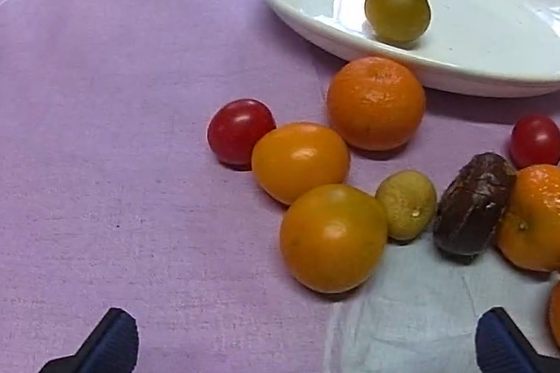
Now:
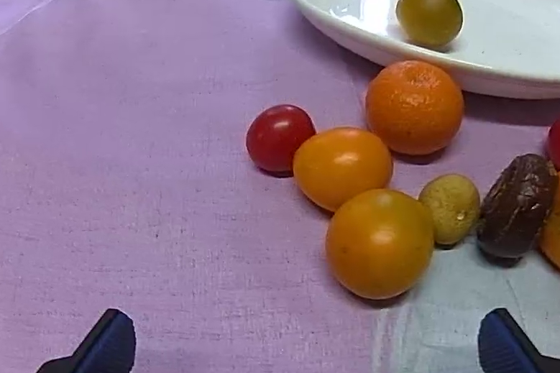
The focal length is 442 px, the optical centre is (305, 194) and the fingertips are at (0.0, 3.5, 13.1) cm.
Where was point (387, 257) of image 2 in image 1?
[338, 252]
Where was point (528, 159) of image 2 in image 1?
[485, 158]
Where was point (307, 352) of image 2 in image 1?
[259, 343]
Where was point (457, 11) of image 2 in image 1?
[425, 9]
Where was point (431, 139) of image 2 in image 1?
[391, 136]
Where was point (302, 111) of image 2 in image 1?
[263, 106]
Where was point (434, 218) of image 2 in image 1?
[388, 214]
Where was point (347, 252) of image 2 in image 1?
[298, 246]
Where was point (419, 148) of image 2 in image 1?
[378, 144]
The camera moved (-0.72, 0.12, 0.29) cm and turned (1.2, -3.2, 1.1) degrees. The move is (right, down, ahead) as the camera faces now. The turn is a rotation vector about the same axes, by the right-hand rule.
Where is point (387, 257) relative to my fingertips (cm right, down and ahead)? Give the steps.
Same point in image 1: (338, 252)
Lens distortion: small
With the camera's turn undone = (338, 252) rotated by (-1.2, 3.2, -1.1) degrees = (364, 261)
Shift in x = 364 − 387 = -23 px
Pixels from centre = 364 − 305 = 59 px
Depth = (focal length × move right − pixels from centre × move ahead) ÷ shift = (442 × (-0.72) − 59 × 0.29) ÷ (-23) = (-318.24 − 17.11) ÷ (-23) = -335.35 ÷ (-23) = 14.6 cm
Right of the camera = (x − centre x) × depth ÷ focal length = (387 − 305) × 14.6 ÷ 442 = 2.7 cm
Down from the camera = (y − centre y) × depth ÷ focal length = (257 − 194) × 14.6 ÷ 442 = 2.1 cm
From the fingertips = (right, down, depth) − fingertips = (2.7, 2.1, 14.6) − (0.0, 3.5, 13.1) = (2.7, -1.4, 1.5) cm
Between the fingers? no
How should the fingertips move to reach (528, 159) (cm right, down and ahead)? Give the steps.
Same point in image 1: (485, 158)
Lens distortion: too large to triangulate
Depth ≈ 15.2 cm
Right of the camera ≈ 8.4 cm
Down from the camera ≈ -1.3 cm
From the fingertips = (right, down, depth) − fingertips = (8.4, -1.3, 15.2) − (0.0, 3.5, 13.1) = (8.4, -4.8, 2.1) cm
Between the fingers? no
